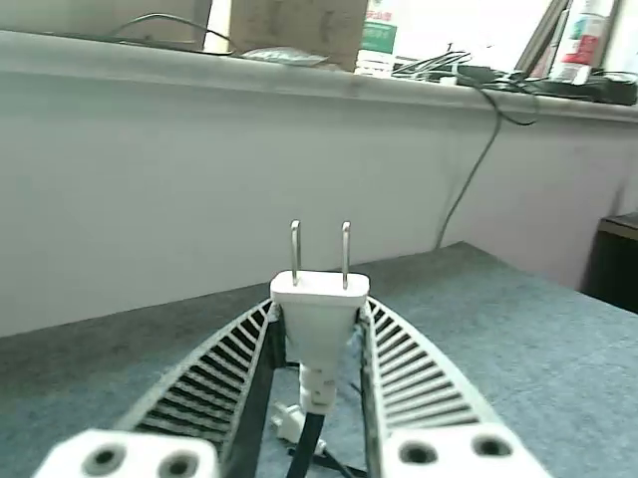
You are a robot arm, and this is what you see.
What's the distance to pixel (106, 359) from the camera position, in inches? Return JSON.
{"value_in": 15.4}
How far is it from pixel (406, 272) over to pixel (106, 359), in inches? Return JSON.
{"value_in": 16.3}
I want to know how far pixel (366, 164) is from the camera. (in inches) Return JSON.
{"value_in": 24.8}
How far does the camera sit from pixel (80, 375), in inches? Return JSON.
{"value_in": 14.5}
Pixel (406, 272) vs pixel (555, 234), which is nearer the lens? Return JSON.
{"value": "pixel (406, 272)"}
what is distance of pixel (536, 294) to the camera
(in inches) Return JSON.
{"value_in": 24.8}
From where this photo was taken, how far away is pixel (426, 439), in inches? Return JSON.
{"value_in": 2.9}
